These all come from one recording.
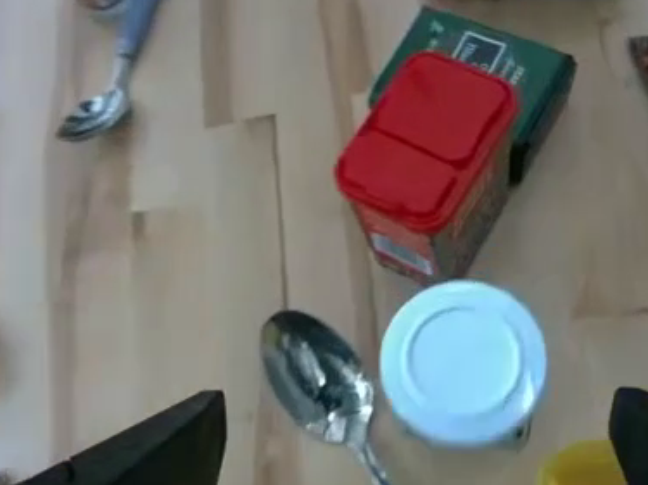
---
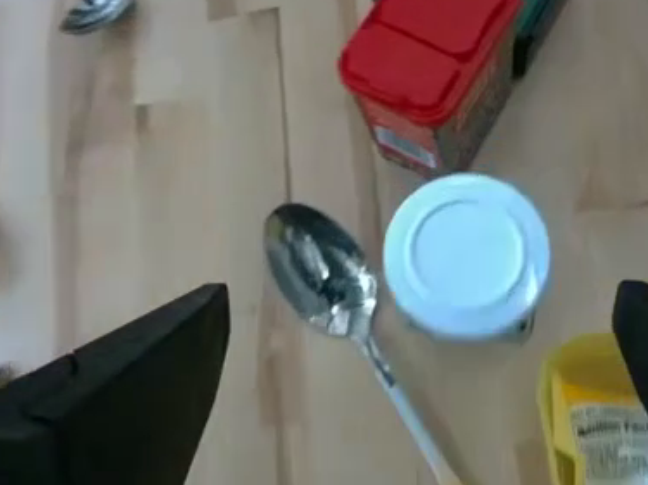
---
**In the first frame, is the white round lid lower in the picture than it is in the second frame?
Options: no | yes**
yes

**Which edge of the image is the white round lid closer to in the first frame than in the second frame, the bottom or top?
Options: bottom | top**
bottom

